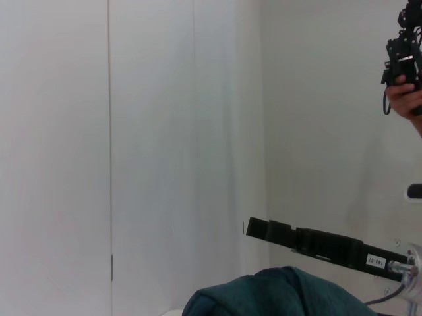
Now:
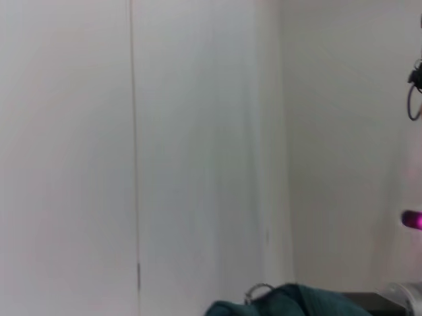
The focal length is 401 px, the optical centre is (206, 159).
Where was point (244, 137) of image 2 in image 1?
[221, 127]
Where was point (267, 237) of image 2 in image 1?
[243, 227]
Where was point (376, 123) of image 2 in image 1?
[351, 115]
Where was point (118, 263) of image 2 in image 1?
[89, 254]
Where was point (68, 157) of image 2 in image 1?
[37, 144]
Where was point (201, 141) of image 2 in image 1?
[177, 131]
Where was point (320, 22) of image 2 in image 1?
[299, 13]
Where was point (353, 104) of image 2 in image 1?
[329, 96]
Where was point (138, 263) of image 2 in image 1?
[111, 254]
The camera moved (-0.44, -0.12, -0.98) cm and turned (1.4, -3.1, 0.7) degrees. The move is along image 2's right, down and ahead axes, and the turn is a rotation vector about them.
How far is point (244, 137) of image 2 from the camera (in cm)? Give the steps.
Same point in image 1: (221, 127)
Lens distortion: small
Corrected for the turn = (221, 127) rotated by (-1.4, 3.1, -0.7) degrees = (242, 136)
Shift in x = 242 - 244 = -2 px, too small to triangulate
Estimated depth: about 120.6 cm
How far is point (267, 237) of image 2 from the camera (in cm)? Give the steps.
Same point in image 1: (243, 227)
Lens distortion: small
Corrected for the turn = (243, 227) rotated by (-1.4, 3.1, -0.7) degrees = (266, 237)
Shift in x = 266 - 267 = -1 px, too small to triangulate
Estimated depth: about 134.9 cm
